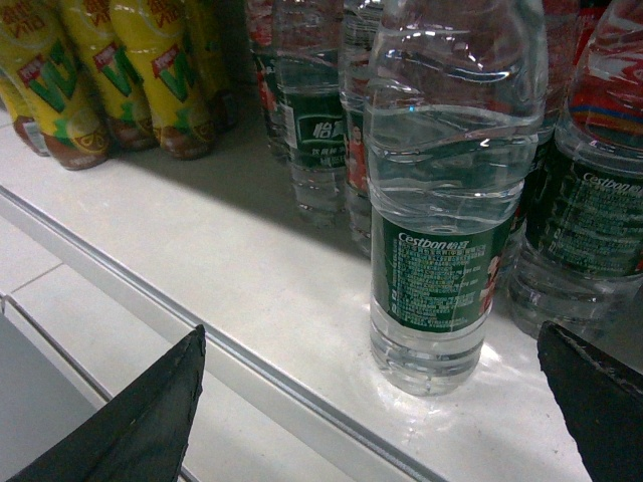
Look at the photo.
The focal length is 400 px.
Input: The bottle seen at column 447, row 201 — left of the gripper or not?
Output: Nope
Input: What's the remaining forward stroke to the bottle seen at column 447, row 201 (mm)? No need to be exact. Digits only.
Output: 52
